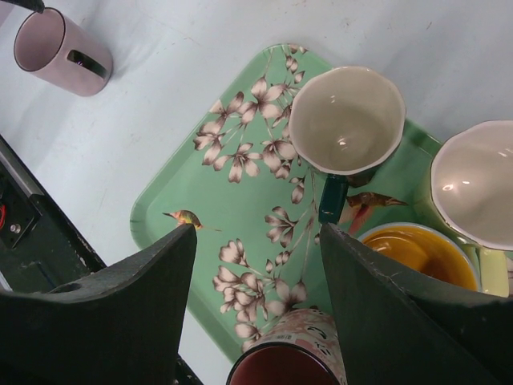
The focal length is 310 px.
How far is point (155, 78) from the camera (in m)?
0.438
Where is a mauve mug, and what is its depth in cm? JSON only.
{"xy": [77, 63], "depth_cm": 40.5}
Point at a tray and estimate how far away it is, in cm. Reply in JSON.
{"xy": [237, 182], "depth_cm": 37.1}
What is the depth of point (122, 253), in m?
0.413
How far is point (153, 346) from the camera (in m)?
0.091
